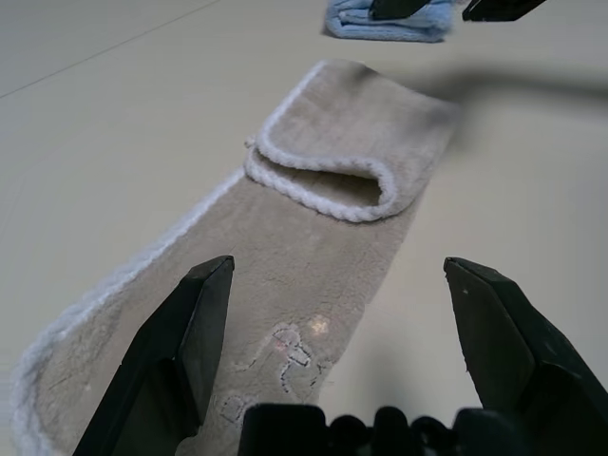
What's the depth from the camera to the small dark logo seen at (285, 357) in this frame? 17.8cm
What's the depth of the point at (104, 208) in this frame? 25.2cm
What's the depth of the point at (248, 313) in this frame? 19.2cm
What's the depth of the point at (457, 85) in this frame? 36.8cm
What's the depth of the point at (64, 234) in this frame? 23.6cm
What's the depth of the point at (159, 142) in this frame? 30.6cm
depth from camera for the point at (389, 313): 19.5cm
